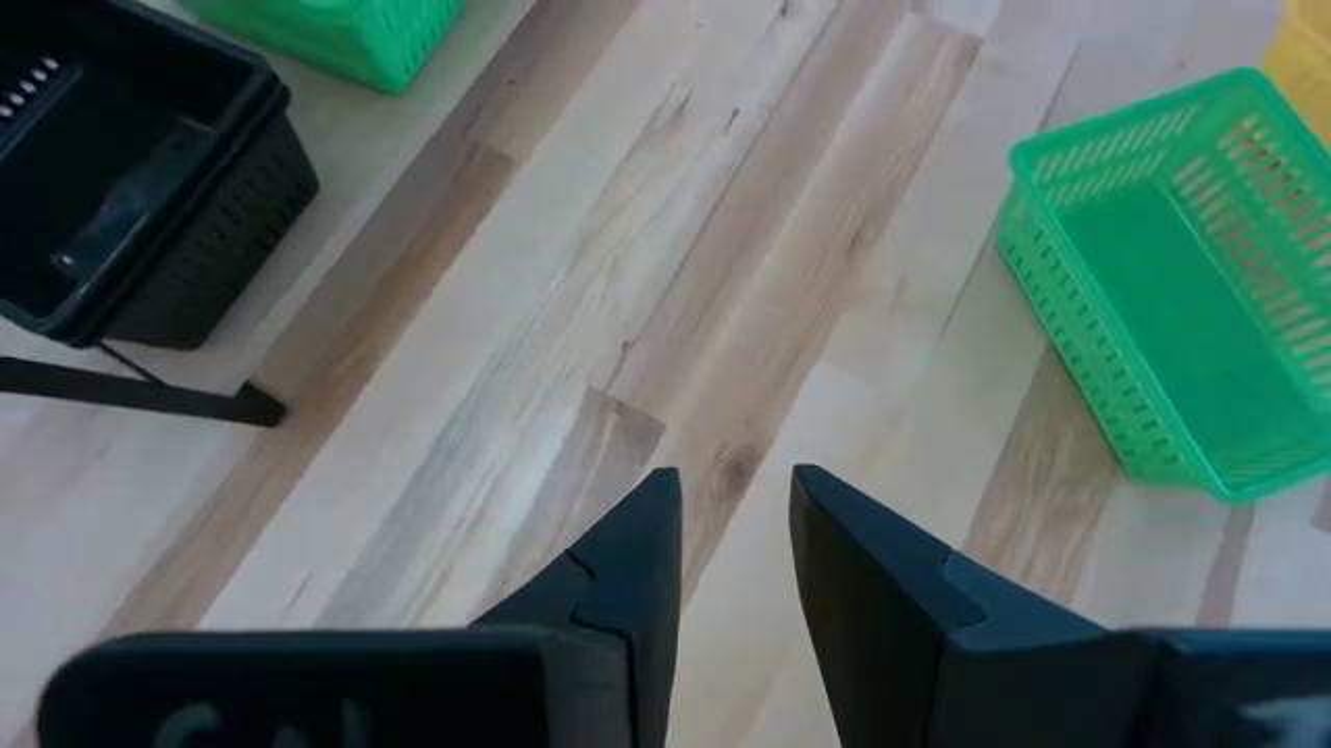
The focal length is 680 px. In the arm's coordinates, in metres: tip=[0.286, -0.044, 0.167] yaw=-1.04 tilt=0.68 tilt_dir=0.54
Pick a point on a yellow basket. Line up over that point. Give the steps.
Yellow basket: at (1292, 52)
Spot straight below the gripper: (704, 569)
Error right in the image ≈ 0.247 m
Error up in the image ≈ 0.202 m
Image right, in the arm's axes = (cos(yaw), sin(yaw)) = (cos(-1.04), sin(-1.04)) = (0.506, -0.862)
Image up, in the arm's axes = (-sin(yaw), cos(yaw)) = (0.862, 0.506)
Move = error right · image right + error up · image up = 0.247 · (0.506, -0.862) + 0.202 · (0.862, 0.506) = (0.299, -0.111) m
Target = tip + move = (0.286, -0.044) + (0.299, -0.111) = (0.585, -0.155) m
Length of the move = √(0.299² + (-0.111)²) = 0.319 m
Lined up before moving (within 0.02 m)? 0.319 ≥ 0.02, so no
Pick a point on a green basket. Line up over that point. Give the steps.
Green basket: at (1167, 219)
Spot straight below the gripper: (704, 569)
Error right in the image ≈ 0.220 m
Error up in the image ≈ 0.156 m
Image right, in the arm's axes = (cos(yaw), sin(yaw)) = (cos(-1.04), sin(-1.04)) = (0.506, -0.862)
Image up, in the arm's axes = (-sin(yaw), cos(yaw)) = (0.862, 0.506)
Move = error right · image right + error up · image up = 0.220 · (0.506, -0.862) + 0.156 · (0.862, 0.506) = (0.246, -0.111) m
Target = tip + move = (0.286, -0.044) + (0.246, -0.111) = (0.532, -0.155) m
Length of the move = √(0.246² + (-0.111)²) = 0.270 m
Lined up before moving (within 0.02 m)? 0.270 ≥ 0.02, so no
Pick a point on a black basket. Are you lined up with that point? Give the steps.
Black basket: at (132, 94)
Spot straight below the gripper: (704, 569)
Error right in the image ≈ -0.247 m
Error up in the image ≈ 0.197 m
Image right, in the arm's axes = (cos(yaw), sin(yaw)) = (cos(-1.04), sin(-1.04)) = (0.506, -0.862)
Image up, in the arm's axes = (-sin(yaw), cos(yaw)) = (0.862, 0.506)
Move = error right · image right + error up · image up = -0.247 · (0.506, -0.862) + 0.197 · (0.862, 0.506) = (0.045, 0.313) m
Target = tip + move = (0.286, -0.044) + (0.045, 0.313) = (0.331, 0.269) m
Length of the move = √(0.045² + 0.313²) = 0.316 m
Lined up (within 0.02 m)? 0.316 ≥ 0.02, so no
